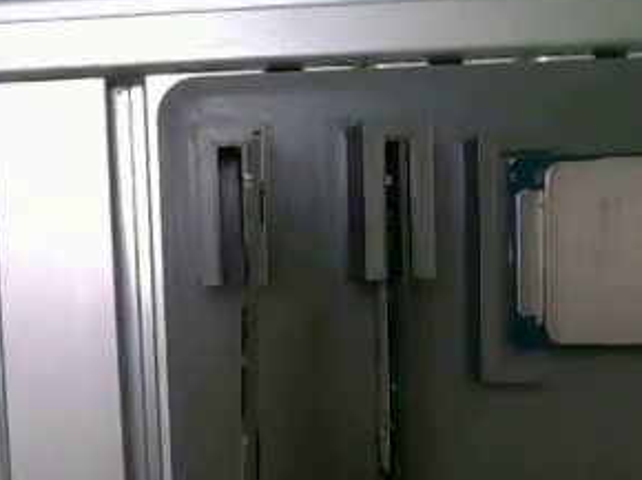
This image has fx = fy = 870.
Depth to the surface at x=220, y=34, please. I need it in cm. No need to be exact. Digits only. 22
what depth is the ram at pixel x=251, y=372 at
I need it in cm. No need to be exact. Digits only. 21
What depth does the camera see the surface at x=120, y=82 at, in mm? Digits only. 219
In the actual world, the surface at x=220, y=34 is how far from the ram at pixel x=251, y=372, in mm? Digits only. 83
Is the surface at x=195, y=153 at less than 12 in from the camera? Yes
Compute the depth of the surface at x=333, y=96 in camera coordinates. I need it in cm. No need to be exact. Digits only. 21
